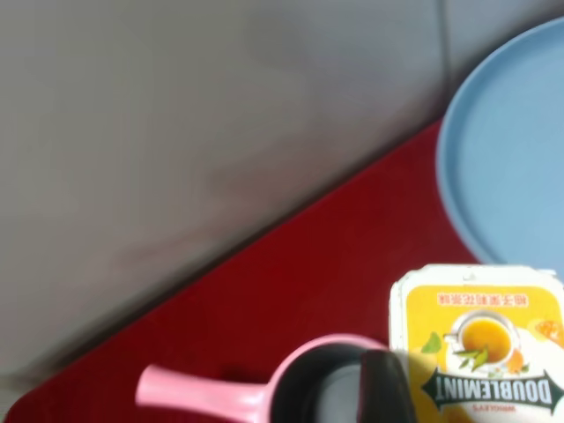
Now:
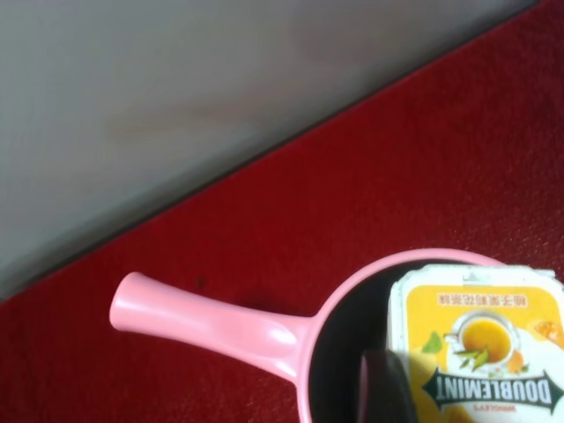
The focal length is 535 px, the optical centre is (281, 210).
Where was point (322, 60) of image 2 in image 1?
[250, 187]
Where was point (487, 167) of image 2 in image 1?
[366, 251]
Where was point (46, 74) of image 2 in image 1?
[70, 233]
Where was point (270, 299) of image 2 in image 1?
[231, 356]
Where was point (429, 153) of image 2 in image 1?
[329, 243]
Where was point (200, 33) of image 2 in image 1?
[167, 191]
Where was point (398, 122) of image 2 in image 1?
[307, 221]
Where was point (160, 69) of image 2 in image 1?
[142, 215]
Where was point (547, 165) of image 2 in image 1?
[402, 247]
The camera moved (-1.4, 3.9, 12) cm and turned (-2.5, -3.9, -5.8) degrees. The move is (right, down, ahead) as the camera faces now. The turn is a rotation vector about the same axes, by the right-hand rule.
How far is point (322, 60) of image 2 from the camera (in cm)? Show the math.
In image 1: (250, 187)
Lens distortion: small
Without the rotation = (250, 187) rotated by (2.5, 3.9, 5.8) degrees = (290, 162)
Disparity in y = 162 - 60 = 102 px
Pixels from centre = 162 - 210 = -48 px
Depth = (focal length * move down - pixels from centre * move ahead) / disparity = (535 * 3.9 - (-48) * 12) / 102 = (2086.5 - (-576)) / 102 = 2662.5 / 102 = 26.1 cm
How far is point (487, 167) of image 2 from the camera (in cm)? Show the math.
In image 1: (366, 251)
Lens distortion: small
Without the rotation = (366, 251) rotated by (2.5, 3.9, 5.8) degrees = (400, 238)
Disparity in x = 400 - 487 = -87 px
Pixels from centre = 400 - 281 = 119 px
Depth = (focal length * move right - pixels from centre * move ahead) / disparity = (535 * (-1.4) - 119 * 12) / (-87) = (-749 - 1428) / (-87) = -2177 / (-87) = 25.0 cm
